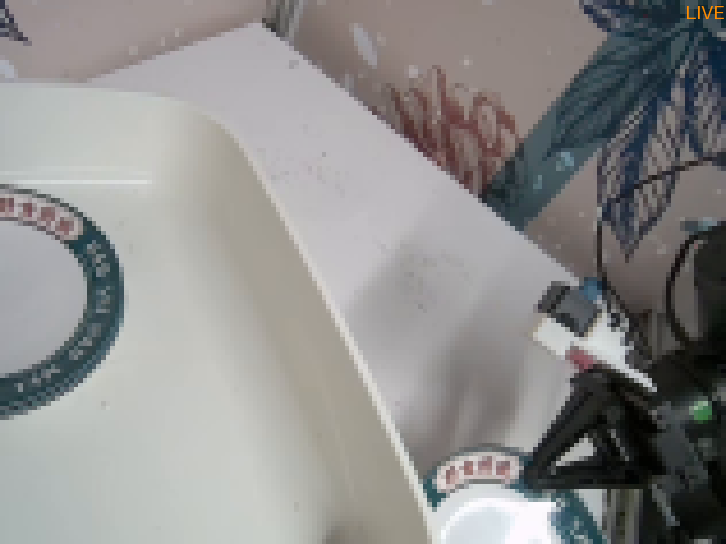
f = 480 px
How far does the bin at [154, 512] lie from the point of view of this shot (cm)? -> 31.1 centimeters.
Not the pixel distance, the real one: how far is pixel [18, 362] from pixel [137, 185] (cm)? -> 19.9 centimeters.
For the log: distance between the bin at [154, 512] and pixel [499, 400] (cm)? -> 35.9 centimeters.
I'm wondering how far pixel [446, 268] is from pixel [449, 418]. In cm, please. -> 19.6 centimeters.
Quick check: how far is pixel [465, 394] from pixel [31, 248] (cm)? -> 42.0 centimeters.
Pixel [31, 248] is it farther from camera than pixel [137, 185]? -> No.
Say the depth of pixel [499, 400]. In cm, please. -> 52.6 centimeters.
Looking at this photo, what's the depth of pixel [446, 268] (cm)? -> 61.6 centimeters.
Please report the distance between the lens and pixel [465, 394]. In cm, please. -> 50.8 centimeters.
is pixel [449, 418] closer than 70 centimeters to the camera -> Yes.
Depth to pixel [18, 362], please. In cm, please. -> 31.6 centimeters.
